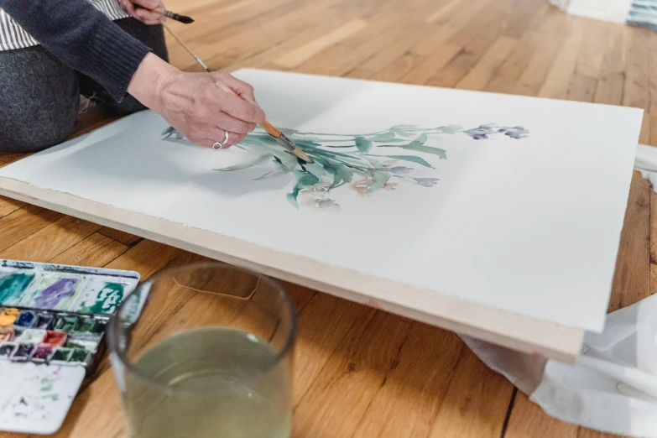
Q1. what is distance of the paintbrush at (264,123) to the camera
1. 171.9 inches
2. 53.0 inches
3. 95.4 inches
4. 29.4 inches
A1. 4

